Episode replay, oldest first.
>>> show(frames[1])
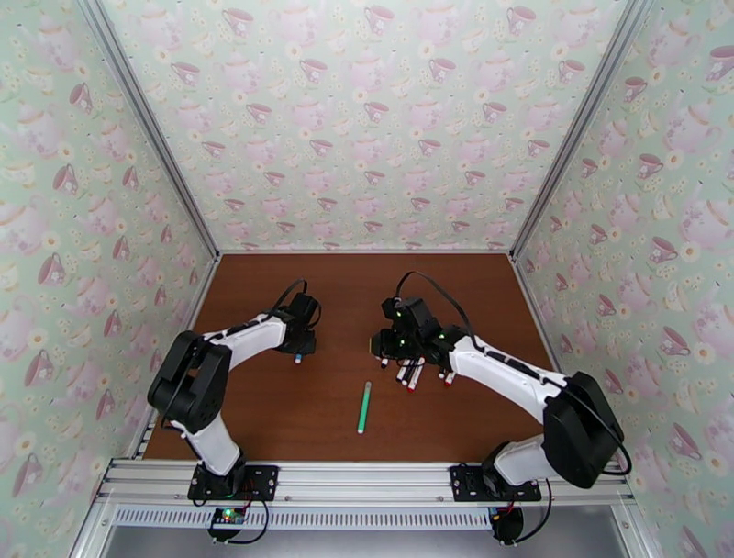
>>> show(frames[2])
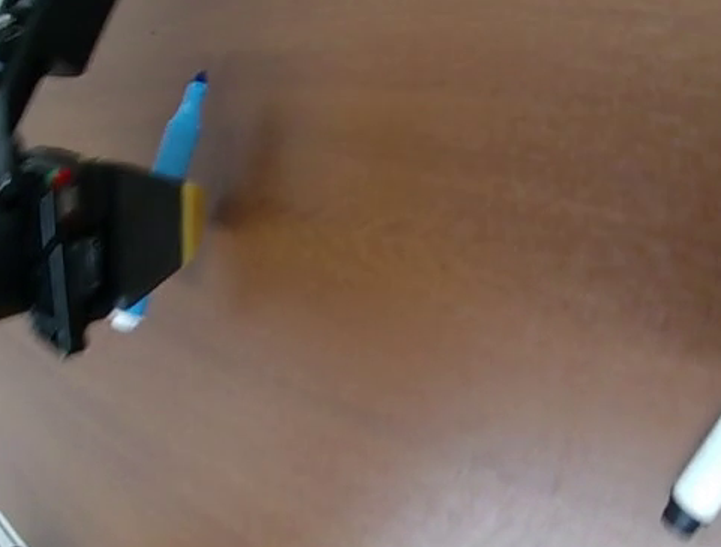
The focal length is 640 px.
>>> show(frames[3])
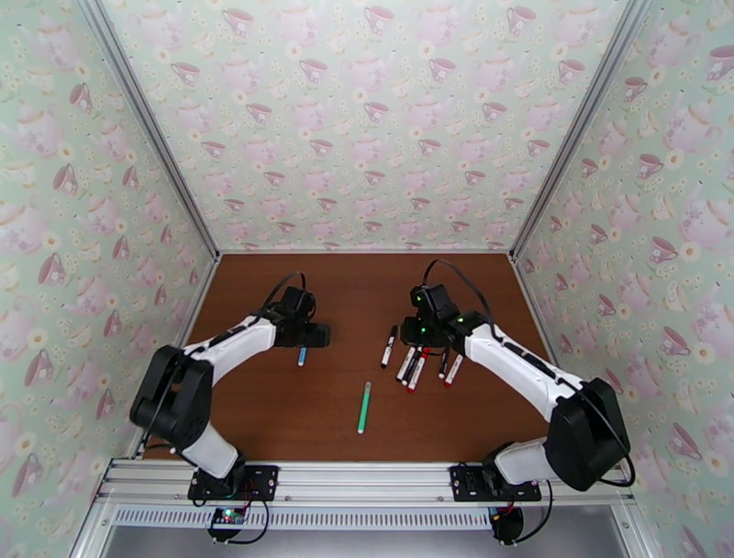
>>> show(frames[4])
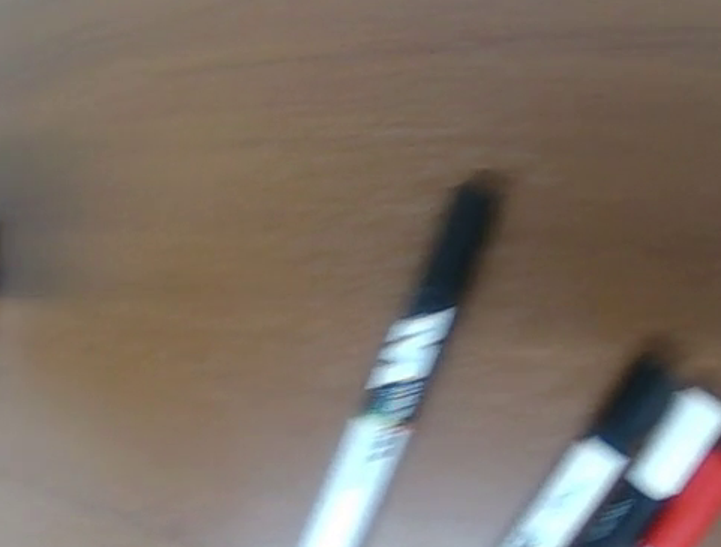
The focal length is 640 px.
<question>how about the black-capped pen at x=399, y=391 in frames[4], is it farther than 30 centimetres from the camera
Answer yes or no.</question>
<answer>no</answer>
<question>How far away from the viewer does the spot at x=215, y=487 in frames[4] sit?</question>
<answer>Estimated at 23.9 centimetres.</answer>
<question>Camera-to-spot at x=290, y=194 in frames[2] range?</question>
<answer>Looks like 27.3 centimetres.</answer>
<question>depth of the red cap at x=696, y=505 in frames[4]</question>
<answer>Around 16.2 centimetres.</answer>
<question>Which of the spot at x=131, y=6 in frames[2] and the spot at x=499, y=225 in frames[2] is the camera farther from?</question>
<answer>The spot at x=131, y=6 in frames[2], by depth.</answer>
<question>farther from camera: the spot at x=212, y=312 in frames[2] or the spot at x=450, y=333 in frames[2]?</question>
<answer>The more distant is the spot at x=212, y=312 in frames[2].</answer>
